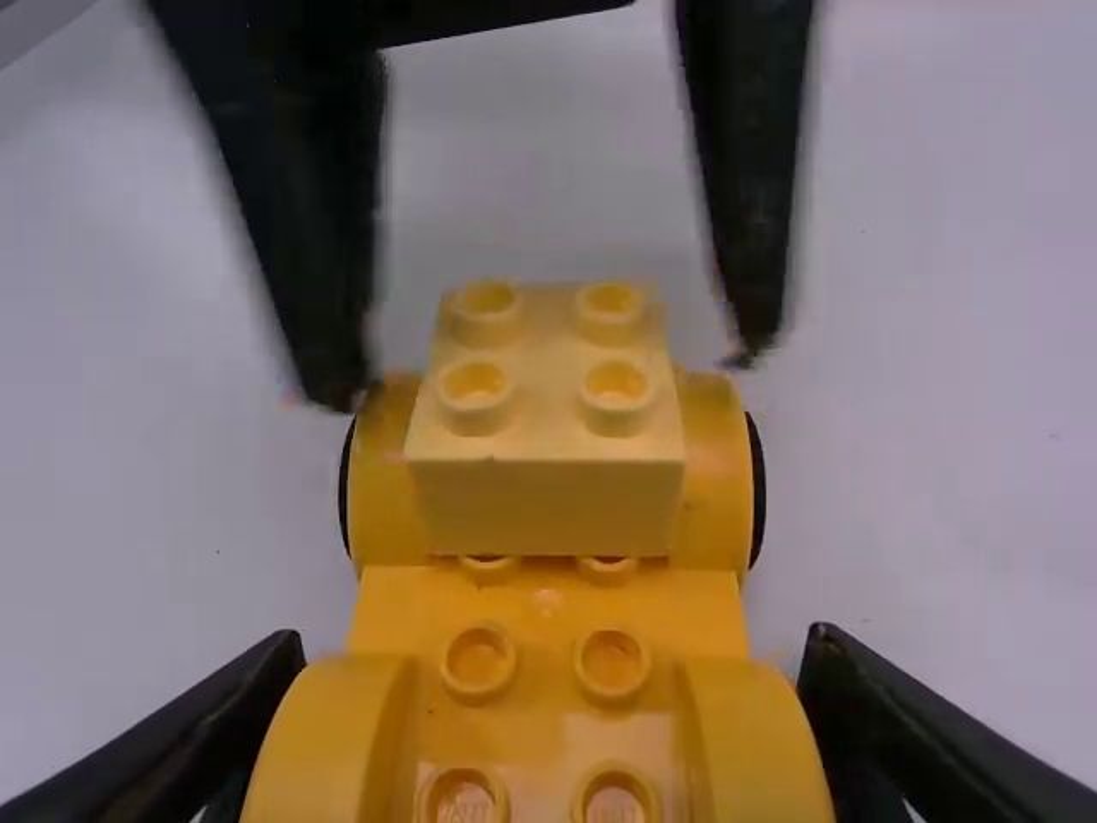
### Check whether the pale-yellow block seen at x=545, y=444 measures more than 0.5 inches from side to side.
Yes.

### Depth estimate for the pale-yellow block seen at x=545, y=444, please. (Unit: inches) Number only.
3.1

